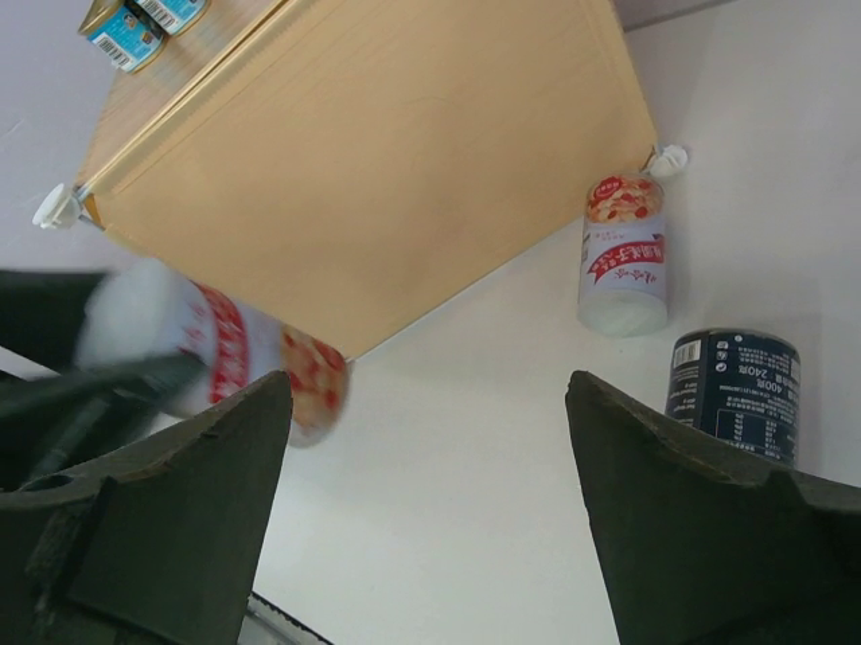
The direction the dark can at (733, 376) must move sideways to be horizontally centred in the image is left.
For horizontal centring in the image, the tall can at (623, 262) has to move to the left.
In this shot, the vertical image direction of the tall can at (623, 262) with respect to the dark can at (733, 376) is up.
